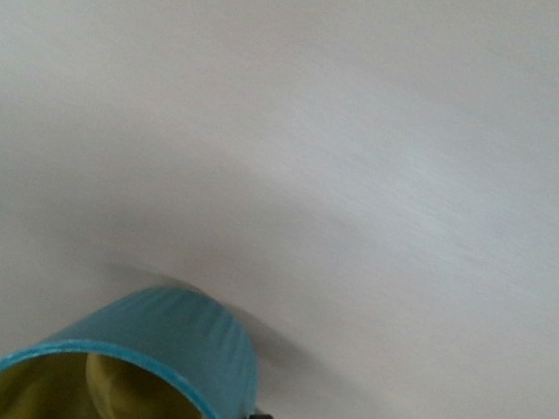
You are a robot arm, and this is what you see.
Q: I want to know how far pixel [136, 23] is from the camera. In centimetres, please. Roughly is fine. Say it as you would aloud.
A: Twenty-three centimetres
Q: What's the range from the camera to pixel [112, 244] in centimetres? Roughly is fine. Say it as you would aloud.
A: Twenty-three centimetres
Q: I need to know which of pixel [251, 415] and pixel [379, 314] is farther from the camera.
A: Pixel [379, 314]
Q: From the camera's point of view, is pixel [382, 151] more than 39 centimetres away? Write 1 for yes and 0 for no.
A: 0
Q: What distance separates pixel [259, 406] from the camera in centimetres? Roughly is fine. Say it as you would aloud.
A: Twenty-three centimetres
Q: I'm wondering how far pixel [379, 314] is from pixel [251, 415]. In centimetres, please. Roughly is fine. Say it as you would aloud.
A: Nine centimetres
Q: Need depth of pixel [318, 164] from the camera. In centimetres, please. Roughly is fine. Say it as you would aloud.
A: Twenty-three centimetres
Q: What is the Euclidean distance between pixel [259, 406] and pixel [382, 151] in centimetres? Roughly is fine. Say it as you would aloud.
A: Thirteen centimetres
